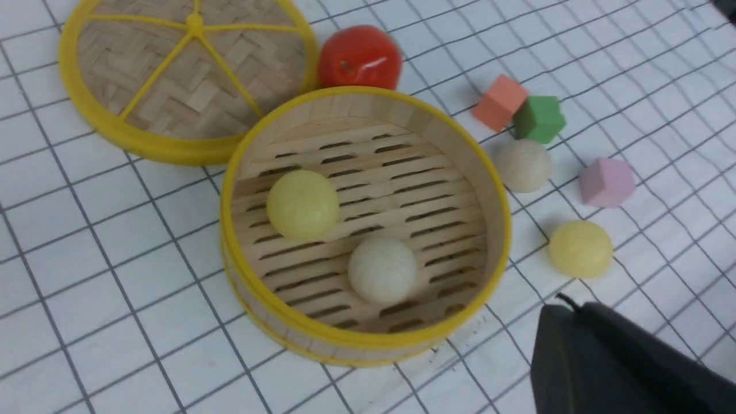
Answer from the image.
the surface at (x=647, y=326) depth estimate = 461 mm
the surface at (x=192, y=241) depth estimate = 397 mm
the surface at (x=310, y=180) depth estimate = 370 mm
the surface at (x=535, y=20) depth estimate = 592 mm
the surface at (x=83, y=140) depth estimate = 410 mm
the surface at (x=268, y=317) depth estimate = 347 mm
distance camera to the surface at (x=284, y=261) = 374 mm
